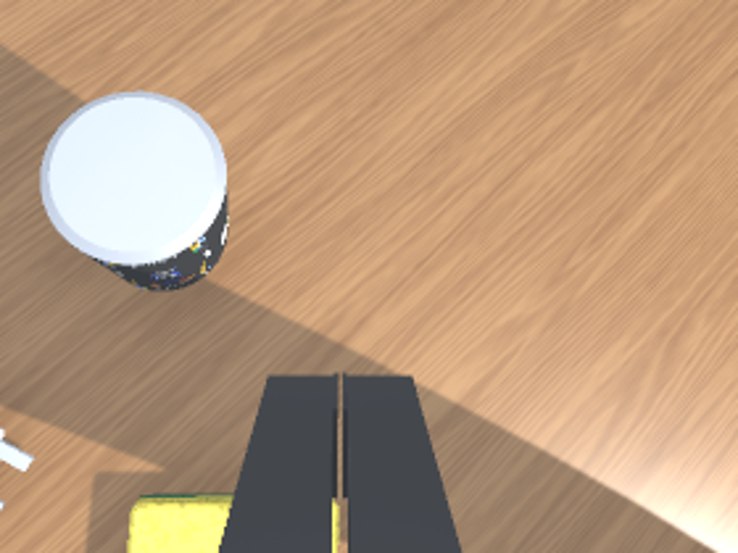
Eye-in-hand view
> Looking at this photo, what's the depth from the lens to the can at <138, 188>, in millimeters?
234
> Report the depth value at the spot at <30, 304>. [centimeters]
33.6
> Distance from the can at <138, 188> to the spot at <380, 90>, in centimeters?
19.4
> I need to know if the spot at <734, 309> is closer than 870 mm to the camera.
yep
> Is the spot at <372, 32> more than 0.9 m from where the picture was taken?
nope
